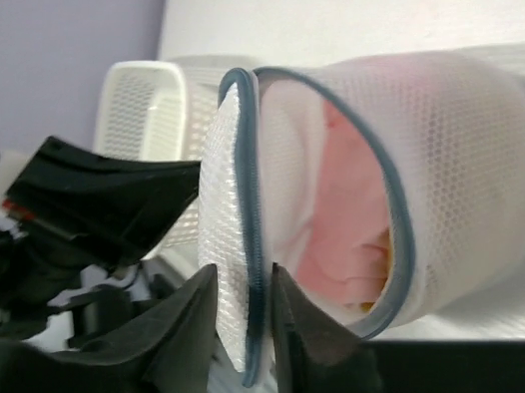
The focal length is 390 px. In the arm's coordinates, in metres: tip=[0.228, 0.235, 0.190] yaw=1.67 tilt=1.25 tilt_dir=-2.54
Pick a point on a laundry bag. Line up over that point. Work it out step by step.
Laundry bag: at (447, 125)
Where the gripper would land: (243, 274)
Offset right in the image ~ 0.044 m
Offset up in the image ~ 0.060 m
Image right, in the arm's axes = (cos(yaw), sin(yaw)) = (cos(1.67), sin(1.67)) = (-0.099, 0.995)
Image up, in the arm's axes = (-sin(yaw), cos(yaw)) = (-0.995, -0.099)
Move = offset right * image right + offset up * image up = 0.044 * (-0.099, 0.995) + 0.060 * (-0.995, -0.099) = (-0.064, 0.038) m
Target = tip + move = (0.228, 0.235) + (-0.064, 0.038) = (0.164, 0.273) m
Distance to move = sqrt((-0.064)**2 + 0.038**2) = 0.074 m
Lined up to begin with (within 0.02 m)? 0.074 >= 0.02, so no
